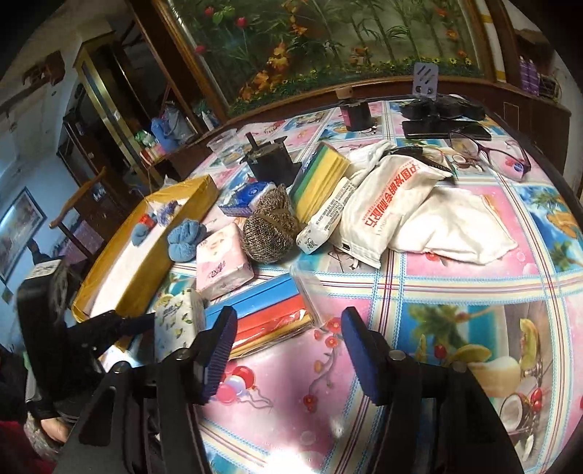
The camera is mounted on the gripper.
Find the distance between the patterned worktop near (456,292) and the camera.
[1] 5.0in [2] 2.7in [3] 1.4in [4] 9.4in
1

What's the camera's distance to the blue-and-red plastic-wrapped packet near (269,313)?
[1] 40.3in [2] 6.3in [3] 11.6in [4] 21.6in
2

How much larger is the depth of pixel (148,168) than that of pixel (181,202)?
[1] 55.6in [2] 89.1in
1

